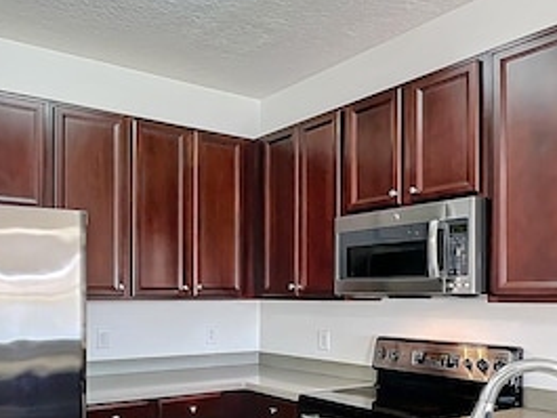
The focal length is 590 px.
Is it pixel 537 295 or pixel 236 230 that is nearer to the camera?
pixel 537 295

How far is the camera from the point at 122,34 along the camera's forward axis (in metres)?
2.98

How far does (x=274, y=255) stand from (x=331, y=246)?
18.1 inches

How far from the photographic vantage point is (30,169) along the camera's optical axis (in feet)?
9.05

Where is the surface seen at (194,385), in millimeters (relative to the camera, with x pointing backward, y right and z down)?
(-2946, -440, 922)

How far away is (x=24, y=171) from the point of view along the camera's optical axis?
274cm

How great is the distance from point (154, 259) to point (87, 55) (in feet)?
3.80

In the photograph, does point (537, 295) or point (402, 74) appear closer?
point (537, 295)

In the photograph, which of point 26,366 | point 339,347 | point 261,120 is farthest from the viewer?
point 261,120

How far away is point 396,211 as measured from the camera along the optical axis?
272 centimetres

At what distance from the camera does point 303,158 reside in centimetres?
332

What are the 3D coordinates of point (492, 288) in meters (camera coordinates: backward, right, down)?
(-2.40, 0.80, 0.33)

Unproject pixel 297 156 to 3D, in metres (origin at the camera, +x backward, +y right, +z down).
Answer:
(-3.36, 0.08, -0.26)

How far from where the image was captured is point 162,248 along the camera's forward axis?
318 centimetres

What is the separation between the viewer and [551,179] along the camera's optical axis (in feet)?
7.45

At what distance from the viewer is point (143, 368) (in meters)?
3.27

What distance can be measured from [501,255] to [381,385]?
962 mm

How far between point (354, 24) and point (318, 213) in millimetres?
904

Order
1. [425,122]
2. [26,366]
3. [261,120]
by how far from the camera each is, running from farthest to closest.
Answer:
[261,120], [425,122], [26,366]

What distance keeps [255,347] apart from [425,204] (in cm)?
174

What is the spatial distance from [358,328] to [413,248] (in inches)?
31.9

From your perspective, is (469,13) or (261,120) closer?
(469,13)

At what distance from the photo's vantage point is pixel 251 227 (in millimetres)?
3597
